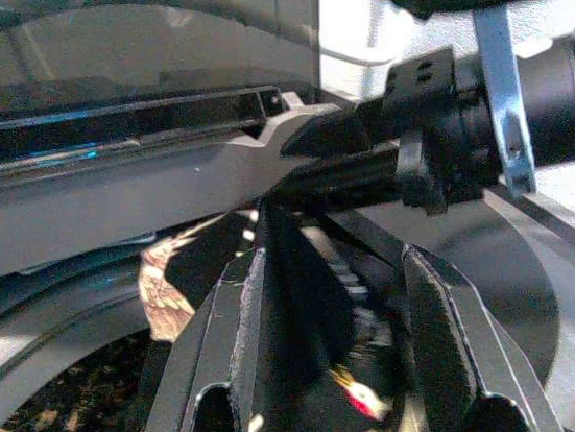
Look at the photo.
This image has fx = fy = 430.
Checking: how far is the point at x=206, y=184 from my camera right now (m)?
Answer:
Somewhere near 0.322 metres.
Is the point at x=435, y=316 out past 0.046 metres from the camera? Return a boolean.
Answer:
True
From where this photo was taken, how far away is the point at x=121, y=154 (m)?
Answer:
About 0.284 metres from the camera.
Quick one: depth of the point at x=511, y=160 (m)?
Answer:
Its depth is about 0.145 metres.
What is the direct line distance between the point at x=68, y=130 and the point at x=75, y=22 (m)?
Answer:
I'd say 0.068 metres.
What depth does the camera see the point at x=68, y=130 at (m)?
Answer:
0.269 metres or so.
